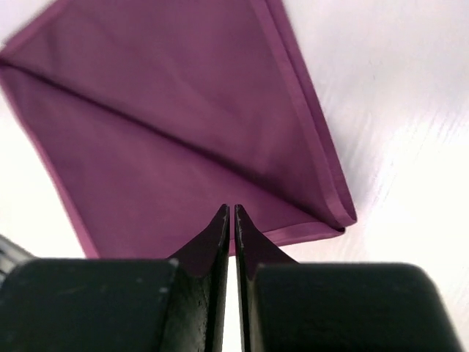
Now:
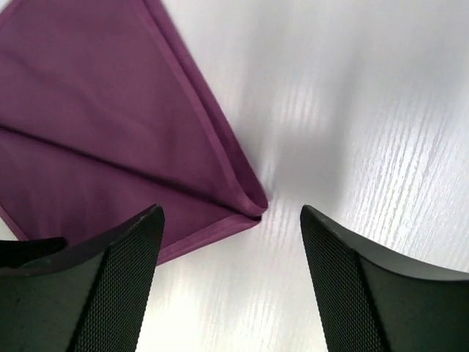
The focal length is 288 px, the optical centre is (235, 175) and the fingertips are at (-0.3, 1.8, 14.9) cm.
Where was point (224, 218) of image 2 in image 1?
[305, 222]
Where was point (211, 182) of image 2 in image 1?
[296, 182]
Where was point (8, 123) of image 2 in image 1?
[70, 88]
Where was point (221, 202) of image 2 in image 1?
[301, 204]
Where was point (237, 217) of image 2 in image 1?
[321, 225]
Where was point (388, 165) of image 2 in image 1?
out of view
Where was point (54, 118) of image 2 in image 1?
[122, 88]
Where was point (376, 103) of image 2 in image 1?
out of view
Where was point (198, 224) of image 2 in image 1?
[273, 221]
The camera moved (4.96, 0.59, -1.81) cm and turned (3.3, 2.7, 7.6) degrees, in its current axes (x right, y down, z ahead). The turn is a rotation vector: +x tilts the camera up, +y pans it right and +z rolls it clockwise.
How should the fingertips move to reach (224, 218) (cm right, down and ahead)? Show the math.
Same point in image 1: (305, 222)
Lens distortion: small
Without the rotation = (305, 222) rotated by (-3.3, -2.7, -7.6) degrees = (298, 230)
Shift in x = 298 - 224 = 74 px
Pixels from centre = 298 - 235 = 63 px
Depth = (focal length * move right - pixels from centre * move ahead) / shift = (288 * 4.96 - 63 * (-1.81)) / 74 = (1428.48 - (-114.03)) / 74 = 1542.51 / 74 = 20.8 cm
Right of the camera = (x - centre x) * depth / focal length = (224 - 235) * 20.8 / 288 = -0.8 cm
Down from the camera = (y - centre y) * depth / focal length = (218 - 175) * 20.8 / 288 = 3.1 cm
From the fingertips = (right, down, depth) - fingertips = (-0.8, 3.1, 20.8) - (-0.3, 1.8, 14.9) = (-0.5, 1.3, 5.9) cm
Is that point where the fingertips would close? no
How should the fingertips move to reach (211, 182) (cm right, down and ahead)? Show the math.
Same point in image 1: (296, 182)
Lens distortion: small
Without the rotation = (296, 182) rotated by (-3.3, -2.7, -7.6) degrees = (284, 191)
Shift in x = 284 - 211 = 73 px
Pixels from centre = 284 - 235 = 49 px
Depth = (focal length * move right - pixels from centre * move ahead) / shift = (288 * 4.96 - 49 * (-1.81)) / 73 = (1428.48 - (-88.69)) / 73 = 1517.17 / 73 = 20.8 cm
Right of the camera = (x - centre x) * depth / focal length = (211 - 235) * 20.8 / 288 = -1.7 cm
Down from the camera = (y - centre y) * depth / focal length = (182 - 175) * 20.8 / 288 = 0.5 cm
From the fingertips = (right, down, depth) - fingertips = (-1.7, 0.5, 20.8) - (-0.3, 1.8, 14.9) = (-1.4, -1.3, 5.9) cm
Is that point where the fingertips would close? no
